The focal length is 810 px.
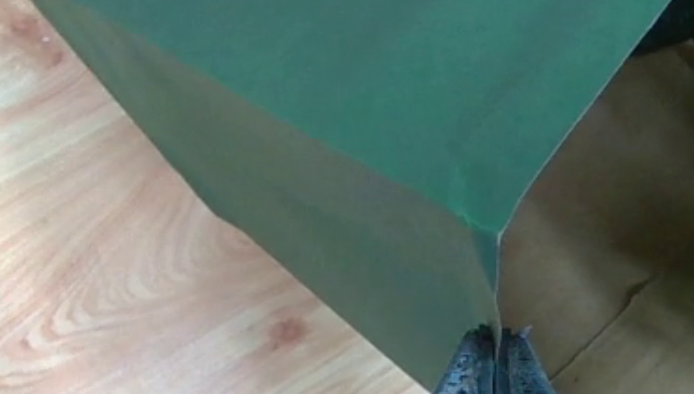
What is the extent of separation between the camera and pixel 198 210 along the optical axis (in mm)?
382

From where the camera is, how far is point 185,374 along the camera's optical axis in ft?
1.215

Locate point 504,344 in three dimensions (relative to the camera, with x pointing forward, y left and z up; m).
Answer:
(0.129, -0.026, -0.024)

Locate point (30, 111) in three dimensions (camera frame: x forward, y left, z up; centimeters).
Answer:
(38.4, 13.4, 3.6)

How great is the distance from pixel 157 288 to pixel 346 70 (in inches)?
9.59

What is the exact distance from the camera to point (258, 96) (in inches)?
6.48

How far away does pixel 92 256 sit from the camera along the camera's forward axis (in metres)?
0.375

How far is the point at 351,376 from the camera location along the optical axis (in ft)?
1.230

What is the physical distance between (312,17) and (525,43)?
0.052m

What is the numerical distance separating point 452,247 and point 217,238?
26.0cm

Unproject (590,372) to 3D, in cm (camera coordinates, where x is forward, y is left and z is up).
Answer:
(20.4, -6.4, -4.6)

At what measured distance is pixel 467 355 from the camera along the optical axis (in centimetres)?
12.2

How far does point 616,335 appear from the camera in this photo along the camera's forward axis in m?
0.210

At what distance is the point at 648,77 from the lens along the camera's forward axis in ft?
0.815

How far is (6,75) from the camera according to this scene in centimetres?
38.5

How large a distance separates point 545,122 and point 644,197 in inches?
4.89

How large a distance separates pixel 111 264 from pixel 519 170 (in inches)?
11.29

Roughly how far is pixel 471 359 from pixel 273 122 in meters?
0.066

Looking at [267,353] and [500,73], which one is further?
[267,353]
